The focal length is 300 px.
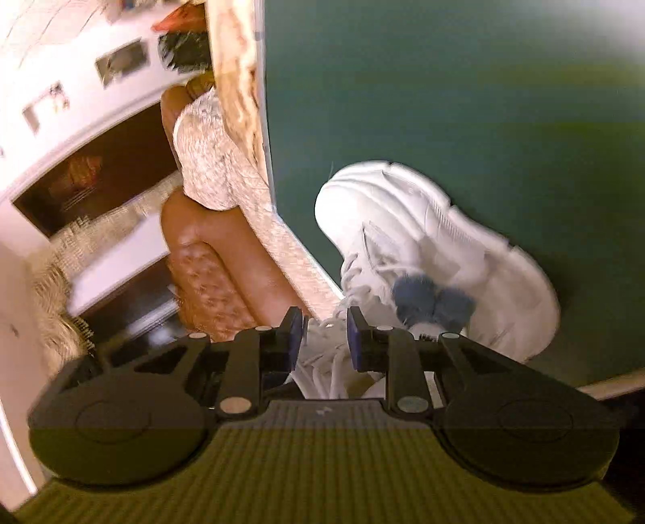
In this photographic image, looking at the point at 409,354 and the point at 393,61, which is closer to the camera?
the point at 409,354

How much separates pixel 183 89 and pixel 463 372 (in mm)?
1642

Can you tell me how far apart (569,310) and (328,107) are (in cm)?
31.9

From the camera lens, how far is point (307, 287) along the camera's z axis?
1.23 m

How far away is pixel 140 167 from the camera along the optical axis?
2.33 m

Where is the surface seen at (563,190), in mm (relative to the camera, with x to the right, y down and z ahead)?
(158, -39, 149)

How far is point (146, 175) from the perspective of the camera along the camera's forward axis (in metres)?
2.46

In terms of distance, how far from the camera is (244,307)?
154.3 centimetres

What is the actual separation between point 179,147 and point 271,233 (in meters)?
0.62

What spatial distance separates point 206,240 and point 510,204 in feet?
5.42

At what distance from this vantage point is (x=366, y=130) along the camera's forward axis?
0.29 meters

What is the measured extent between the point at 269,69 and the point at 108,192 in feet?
9.08

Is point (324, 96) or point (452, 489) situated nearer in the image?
point (452, 489)

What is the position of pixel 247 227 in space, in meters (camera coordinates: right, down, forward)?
(-0.416, -0.119, 1.570)

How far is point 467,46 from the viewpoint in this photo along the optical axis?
0.15 meters

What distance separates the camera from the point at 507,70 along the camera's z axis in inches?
5.42

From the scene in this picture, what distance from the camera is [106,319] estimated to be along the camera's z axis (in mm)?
2223

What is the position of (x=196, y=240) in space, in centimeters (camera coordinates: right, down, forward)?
(-75.6, -5.2, 164.5)

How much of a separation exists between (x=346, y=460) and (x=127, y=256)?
2.80 metres

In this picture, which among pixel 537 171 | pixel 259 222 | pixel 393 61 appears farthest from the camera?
pixel 259 222

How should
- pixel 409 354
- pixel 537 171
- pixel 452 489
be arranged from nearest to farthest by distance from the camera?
pixel 452 489 → pixel 409 354 → pixel 537 171

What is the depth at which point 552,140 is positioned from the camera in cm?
13.9
